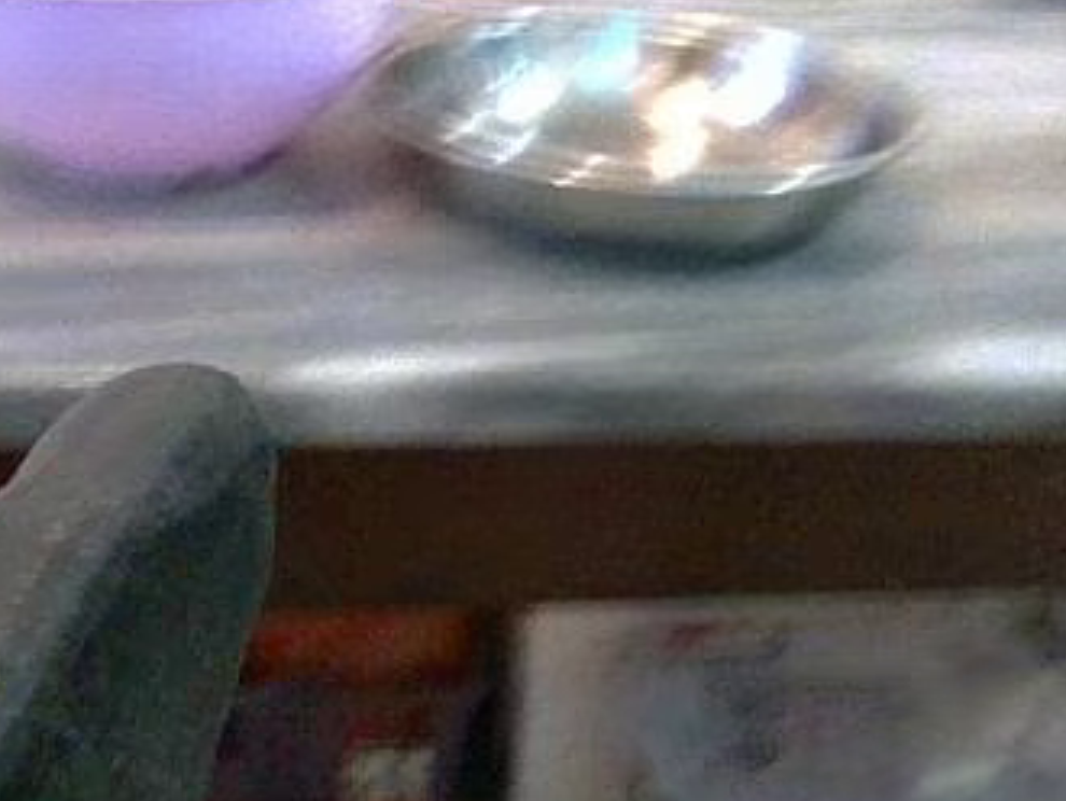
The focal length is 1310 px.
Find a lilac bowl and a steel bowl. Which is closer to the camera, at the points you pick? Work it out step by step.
Lilac bowl: at (130, 30), depth ≈ 30.7 cm
Steel bowl: at (595, 127), depth ≈ 41.2 cm
Comparison: 30.7 < 41.2
Closer: lilac bowl
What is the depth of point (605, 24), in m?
0.43
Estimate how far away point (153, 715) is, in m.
0.08
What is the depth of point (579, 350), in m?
0.31
